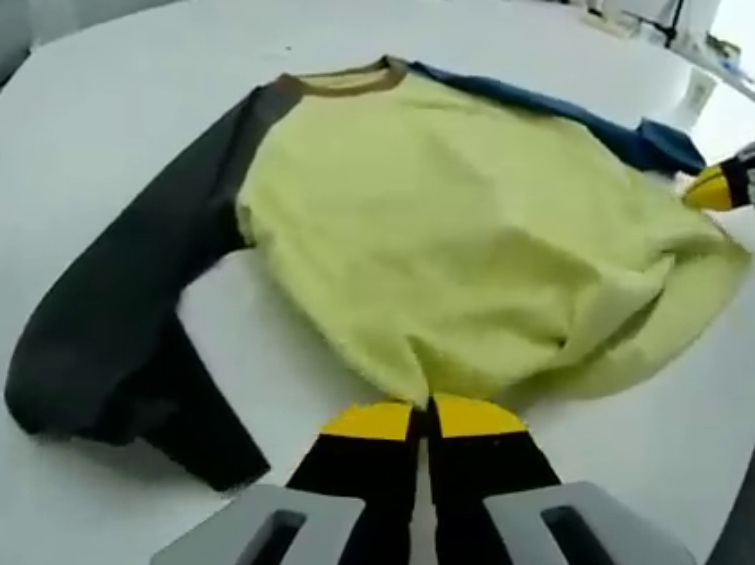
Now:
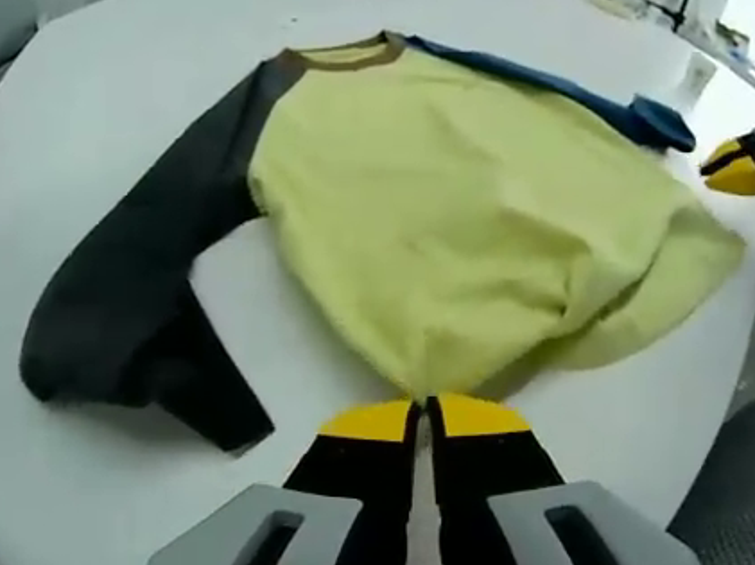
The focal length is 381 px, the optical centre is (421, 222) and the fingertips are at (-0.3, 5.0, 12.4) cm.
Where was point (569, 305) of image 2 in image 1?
[570, 338]
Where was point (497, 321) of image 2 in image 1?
[499, 351]
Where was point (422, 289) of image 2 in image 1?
[420, 318]
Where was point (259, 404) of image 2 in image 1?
[252, 442]
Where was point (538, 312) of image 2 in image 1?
[538, 345]
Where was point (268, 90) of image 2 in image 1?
[261, 117]
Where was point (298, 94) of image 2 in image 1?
[293, 120]
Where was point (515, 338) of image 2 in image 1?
[517, 368]
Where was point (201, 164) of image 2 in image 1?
[189, 192]
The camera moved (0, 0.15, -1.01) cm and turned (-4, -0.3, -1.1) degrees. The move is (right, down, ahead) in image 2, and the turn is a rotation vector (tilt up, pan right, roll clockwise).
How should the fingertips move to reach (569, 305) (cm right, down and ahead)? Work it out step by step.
Same point in image 1: (570, 338)
Lens distortion: too large to triangulate
Depth ~ 17.7 cm
Right of the camera ~ 7.4 cm
Down from the camera ~ 4.2 cm
From the fingertips = (right, down, depth) - fingertips = (7.4, 4.2, 17.7) - (-0.3, 5.0, 12.4) = (7.7, -0.8, 5.3) cm
Is that point where the fingertips would close? no
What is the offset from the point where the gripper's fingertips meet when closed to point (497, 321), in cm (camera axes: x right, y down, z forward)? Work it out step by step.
Same point in image 1: (499, 351)
Lens distortion: small
Without the rotation = (499, 351) rotated by (4, 0.3, 1.1) degrees = (497, 324)
Parallax in y = 324 - 321 = 3 px, too small to triangulate
Depth ~ 16.7 cm
Right of the camera ~ 3.5 cm
Down from the camera ~ 4.5 cm
From the fingertips = (right, down, depth) - fingertips = (3.5, 4.5, 16.7) - (-0.3, 5.0, 12.4) = (3.8, -0.5, 4.3) cm
Is that point where the fingertips would close? no
